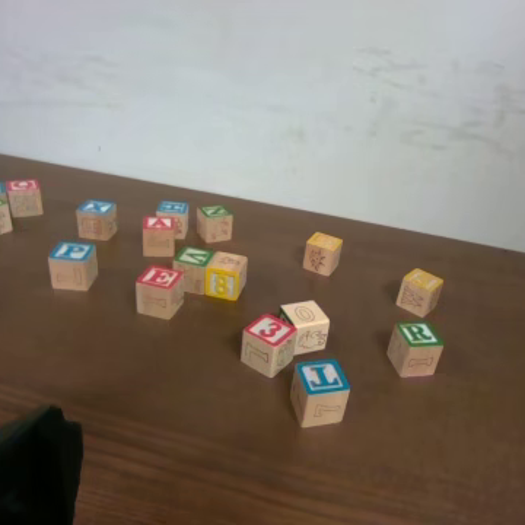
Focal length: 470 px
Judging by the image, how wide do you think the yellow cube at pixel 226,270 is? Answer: about 3.5 centimeters
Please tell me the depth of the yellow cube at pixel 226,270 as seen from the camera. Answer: about 41.9 centimeters
